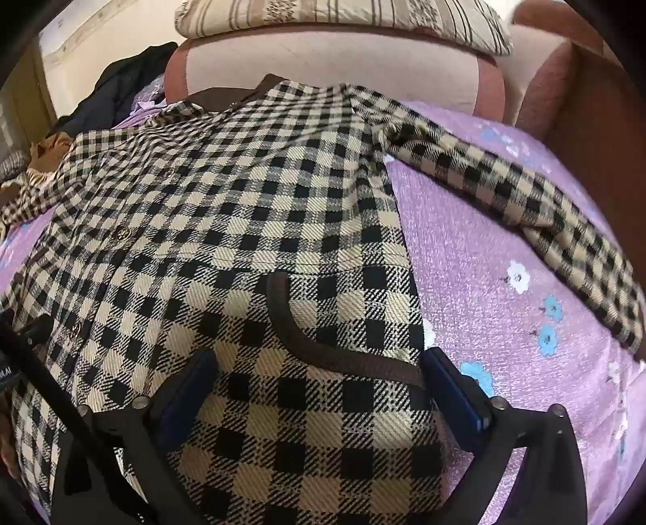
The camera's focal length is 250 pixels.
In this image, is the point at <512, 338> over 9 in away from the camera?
No.

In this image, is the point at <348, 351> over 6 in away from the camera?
No.

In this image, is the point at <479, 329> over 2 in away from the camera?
Yes.

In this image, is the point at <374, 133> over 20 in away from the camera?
No.

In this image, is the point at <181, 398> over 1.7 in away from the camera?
Yes.

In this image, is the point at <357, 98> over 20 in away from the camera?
No.

